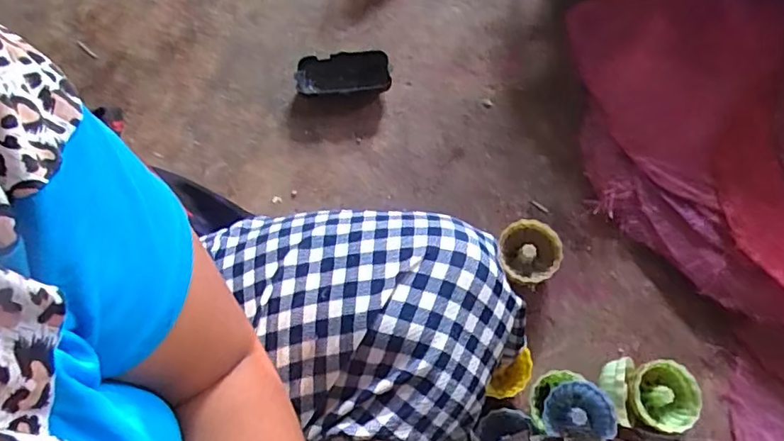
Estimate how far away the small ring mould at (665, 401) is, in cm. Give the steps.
Endpoints: (665, 358), (665, 434)
Physical size ≈ 7.2 cm
Apparent size = 434 - 358 = 76 px
Focal length ≈ 560 px
Depth = focal length · physical size / apparent size = 560 · 7.2 / 76 = 53.1 cm
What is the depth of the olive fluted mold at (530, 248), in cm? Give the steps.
Endpoints: (530, 218), (530, 286)
Physical size ≈ 7.0 cm
Apparent size = 286 - 218 = 68 px
Depth = focal length · physical size / apparent size = 560 · 7.0 / 68 = 57.6 cm
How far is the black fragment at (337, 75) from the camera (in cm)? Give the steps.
Endpoints: (294, 75), (390, 70)
Physical size ≈ 11.4 cm
Apparent size = √((390 - 294)² + (75 - 70)²) = 96 px
Depth = focal length · physical size / apparent size = 560 · 11.4 / 96 = 66.5 cm
